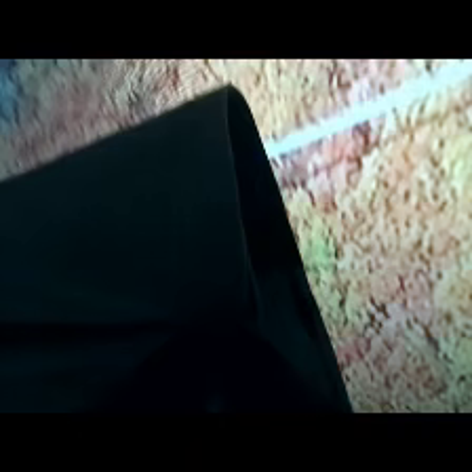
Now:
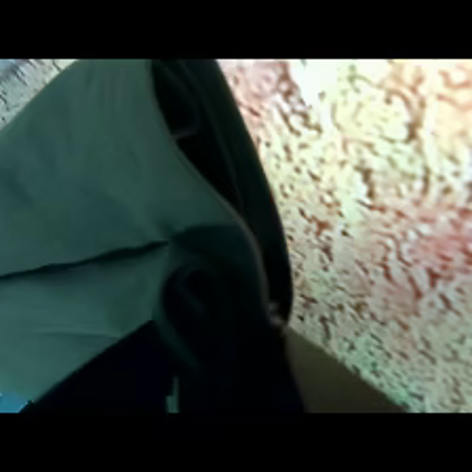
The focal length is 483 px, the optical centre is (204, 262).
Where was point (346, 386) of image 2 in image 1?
on the gripper
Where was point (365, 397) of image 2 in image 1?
on the gripper
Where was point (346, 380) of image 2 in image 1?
on the gripper
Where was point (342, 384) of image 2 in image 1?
on the gripper
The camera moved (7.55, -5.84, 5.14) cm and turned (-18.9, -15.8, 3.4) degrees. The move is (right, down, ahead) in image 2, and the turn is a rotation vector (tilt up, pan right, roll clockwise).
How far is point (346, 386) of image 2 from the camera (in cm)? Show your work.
In image 1: it moves with the camera, so can't triangulate
Estimated depth ≈ 10.9 cm
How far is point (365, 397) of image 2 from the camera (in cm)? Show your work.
In image 1: it moves with the camera, so can't triangulate
Estimated depth ≈ 10.4 cm
